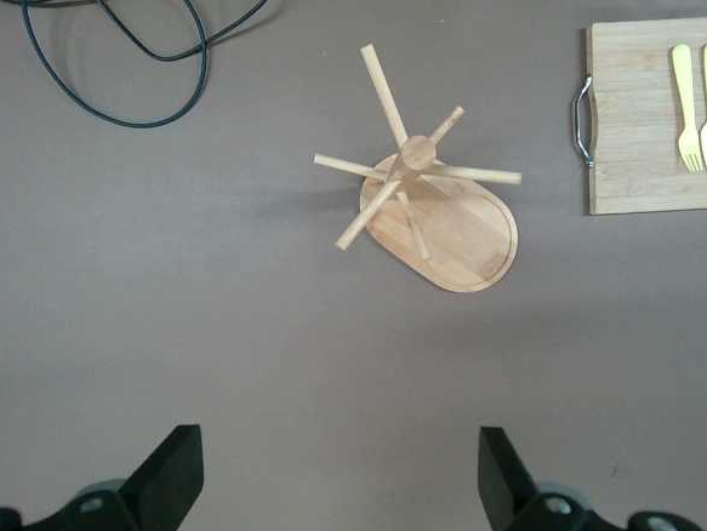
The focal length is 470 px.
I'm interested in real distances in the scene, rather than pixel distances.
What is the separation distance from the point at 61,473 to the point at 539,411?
2.157 feet

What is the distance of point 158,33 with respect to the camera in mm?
601

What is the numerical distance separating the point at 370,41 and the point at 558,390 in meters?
0.525

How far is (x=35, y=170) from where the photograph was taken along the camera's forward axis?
615mm

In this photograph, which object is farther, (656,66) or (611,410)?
(611,410)

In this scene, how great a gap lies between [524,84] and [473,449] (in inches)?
19.33

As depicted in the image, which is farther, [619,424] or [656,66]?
[619,424]

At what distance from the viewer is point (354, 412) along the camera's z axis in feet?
2.073

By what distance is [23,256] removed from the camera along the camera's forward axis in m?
0.622

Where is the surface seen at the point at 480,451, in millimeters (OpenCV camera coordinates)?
(43, 63, 155)

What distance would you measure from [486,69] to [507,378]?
0.408 m

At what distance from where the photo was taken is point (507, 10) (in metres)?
0.595

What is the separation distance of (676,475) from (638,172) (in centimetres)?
42.7

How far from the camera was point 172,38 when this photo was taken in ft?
1.973

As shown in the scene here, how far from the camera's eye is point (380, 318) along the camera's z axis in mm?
623

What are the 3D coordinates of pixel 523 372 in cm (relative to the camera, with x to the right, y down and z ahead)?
(23.1, 14.6, 62.6)

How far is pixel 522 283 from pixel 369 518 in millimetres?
387

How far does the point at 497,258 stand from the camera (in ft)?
1.992

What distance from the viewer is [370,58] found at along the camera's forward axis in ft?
1.186

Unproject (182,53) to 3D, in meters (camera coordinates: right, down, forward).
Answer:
(-0.214, -0.266, 0.601)
